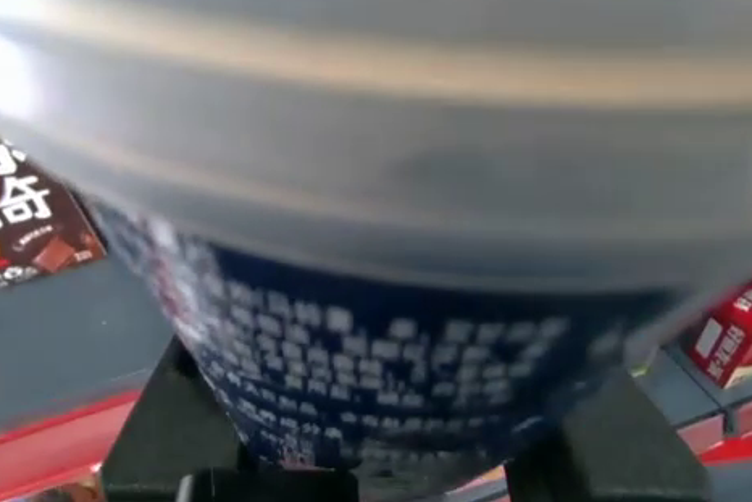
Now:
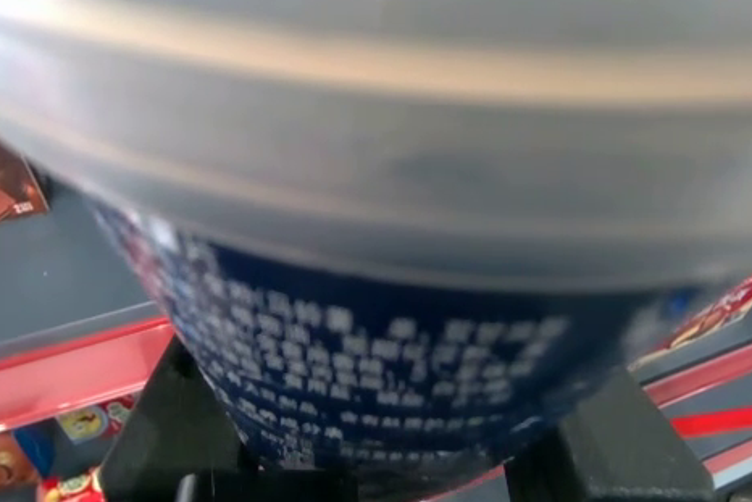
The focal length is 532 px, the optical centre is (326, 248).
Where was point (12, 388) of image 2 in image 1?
[76, 439]
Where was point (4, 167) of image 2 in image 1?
[62, 219]
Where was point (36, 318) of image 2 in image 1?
[96, 368]
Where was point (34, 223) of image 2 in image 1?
[93, 270]
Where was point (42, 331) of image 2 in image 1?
[102, 382]
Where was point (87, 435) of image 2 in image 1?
hidden
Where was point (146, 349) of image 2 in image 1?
hidden
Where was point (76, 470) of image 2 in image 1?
hidden
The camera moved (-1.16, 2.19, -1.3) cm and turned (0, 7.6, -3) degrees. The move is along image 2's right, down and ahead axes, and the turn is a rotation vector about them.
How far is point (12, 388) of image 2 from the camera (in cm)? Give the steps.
Same point in image 1: (76, 439)
Lens distortion: small
Corrected for the turn = (76, 439) rotated by (0, -7.6, 3) degrees = (-27, 438)
Shift in y = 438 - 388 = 50 px
Pixels from centre = 438 - 248 = 190 px
Depth = (focal length * move down - pixels from centre * move ahead) / shift = (532 * 2.19 - 190 * (-1.3)) / 50 = (1165.08 - (-247)) / 50 = 1412.08 / 50 = 28.2 cm
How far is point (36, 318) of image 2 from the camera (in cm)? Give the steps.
Same point in image 1: (96, 368)
Lens distortion: small
Corrected for the turn = (96, 368) rotated by (0, -7.6, 3) degrees = (0, 362)
Shift in y = 362 - 318 = 44 px
Pixels from centre = 362 - 248 = 114 px
Depth = (focal length * move down - pixels from centre * move ahead) / shift = (532 * 2.19 - 114 * (-1.3)) / 44 = (1165.08 - (-148.2)) / 44 = 1313.28 / 44 = 29.8 cm
